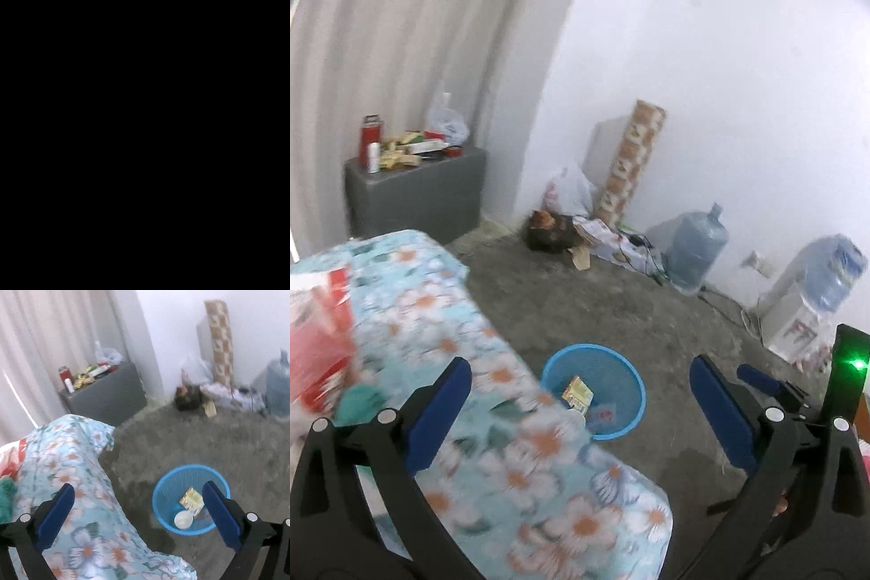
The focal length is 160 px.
Let me know the depth of the yellow packet @ 192,499. Answer in mm. A rough figure will do. Leave out the unit.
581
How far back from the lens is the flowered cloth @ 87,503? Answer in mm. A rough figure will do. Leave out the unit.
238
Tell me if the white cup @ 183,519 is beyond 300 millimeters from the camera. Return a boolean.
true
Estimate the camera's range to the blue basket @ 166,484. Answer in mm. A rough figure will do. Leave out the unit.
553
Do you think point 78,500 or point 7,406 is closer to the camera?
point 78,500
